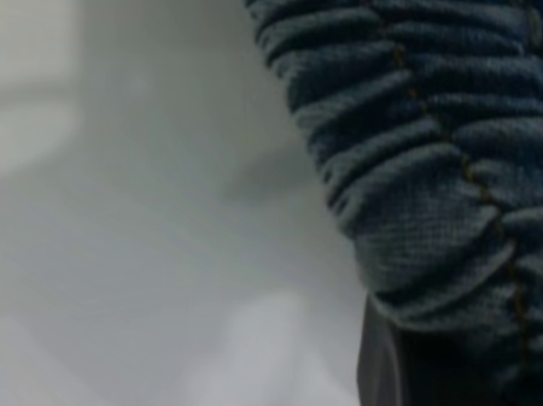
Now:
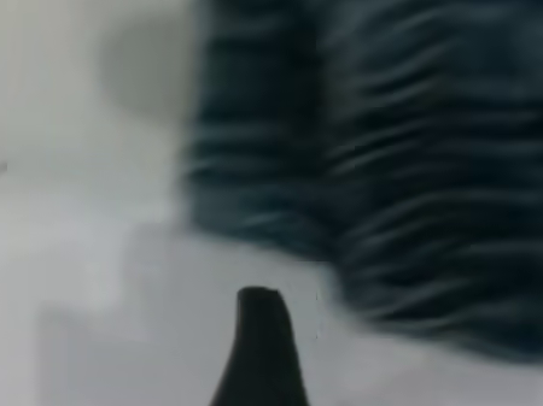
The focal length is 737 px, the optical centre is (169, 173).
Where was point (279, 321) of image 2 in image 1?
on the gripper
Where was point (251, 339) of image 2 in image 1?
on the gripper
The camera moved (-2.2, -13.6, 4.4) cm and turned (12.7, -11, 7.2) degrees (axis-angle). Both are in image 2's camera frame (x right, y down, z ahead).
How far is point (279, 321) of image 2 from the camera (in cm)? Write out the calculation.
In image 1: it moves with the camera, so can't triangulate
Depth by eye ≈ 11.3 cm
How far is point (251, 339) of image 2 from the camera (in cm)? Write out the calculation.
In image 1: it moves with the camera, so can't triangulate
Depth by eye ≈ 10.7 cm
